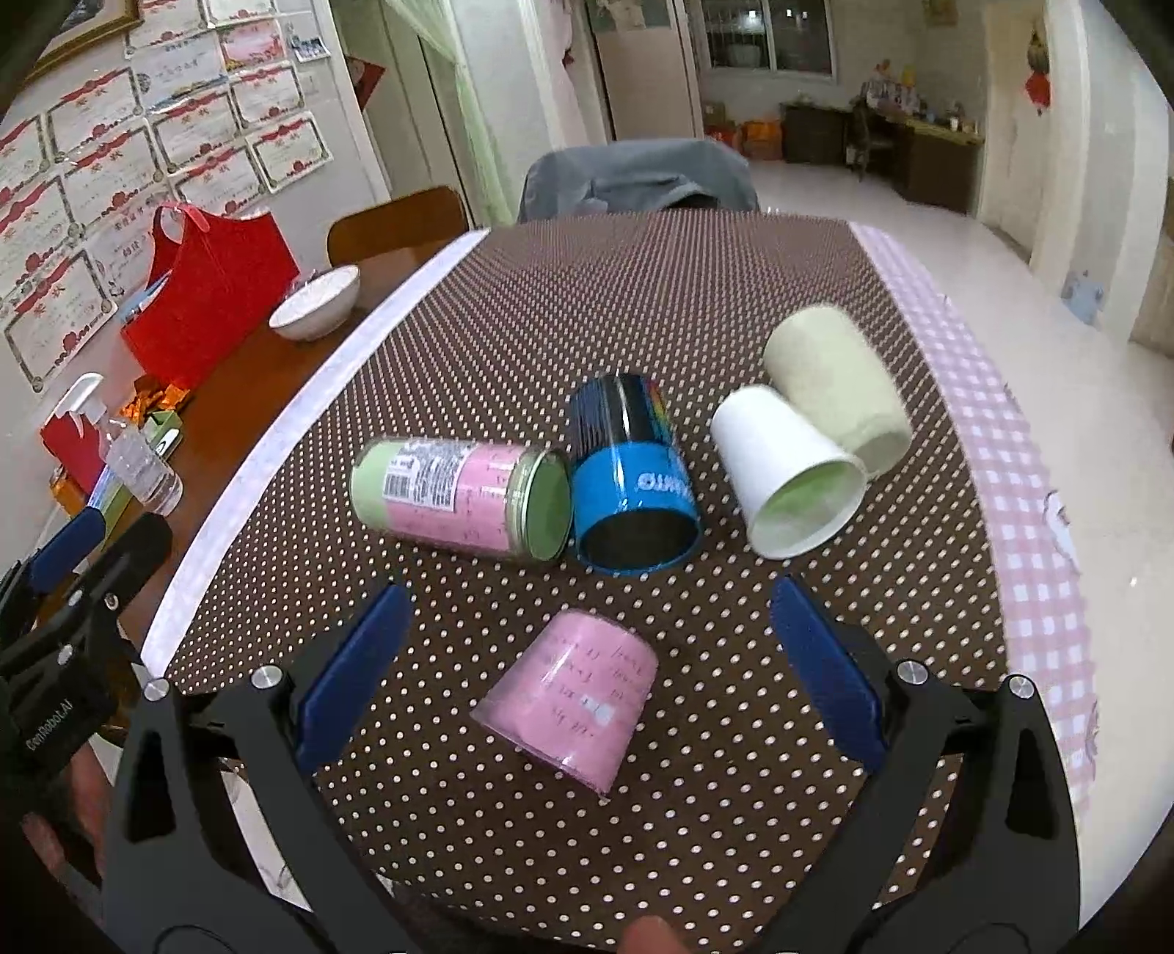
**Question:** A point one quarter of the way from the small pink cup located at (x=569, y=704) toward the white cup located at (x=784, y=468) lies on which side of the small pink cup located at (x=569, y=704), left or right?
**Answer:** right

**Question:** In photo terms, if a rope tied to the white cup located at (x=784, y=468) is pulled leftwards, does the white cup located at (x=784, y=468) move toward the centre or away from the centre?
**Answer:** toward the centre

